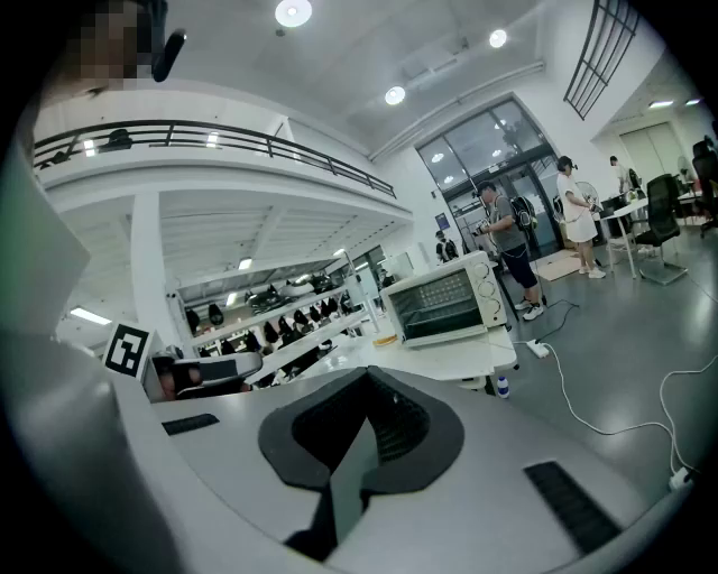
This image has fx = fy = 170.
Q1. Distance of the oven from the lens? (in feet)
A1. 2.6

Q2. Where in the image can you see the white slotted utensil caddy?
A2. not in the image

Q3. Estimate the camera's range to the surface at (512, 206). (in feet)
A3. 4.4

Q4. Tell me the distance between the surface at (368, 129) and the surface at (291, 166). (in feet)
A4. 11.3

